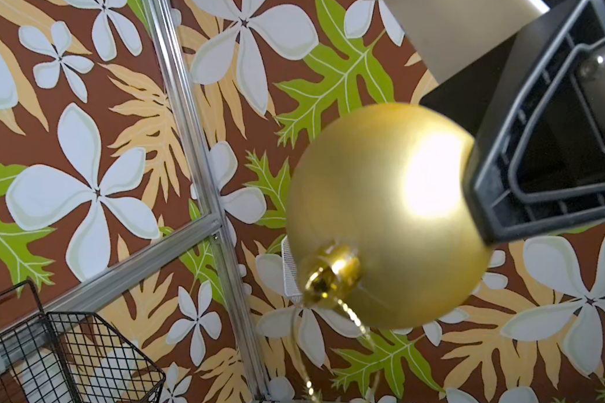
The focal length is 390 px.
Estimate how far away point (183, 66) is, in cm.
70.8
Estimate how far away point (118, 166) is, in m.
0.590
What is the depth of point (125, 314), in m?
0.586
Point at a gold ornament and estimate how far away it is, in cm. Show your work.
Location: (387, 245)
Edge pixels: (367, 106), (402, 327)
Span in pixels = √((402 - 367)² + (327 - 106)²) = 224 px
Actual span ≈ 5.2 cm
Distance = focal length · actual span / span in pixels = 390 · 5.2 / 224 = 9.1 cm
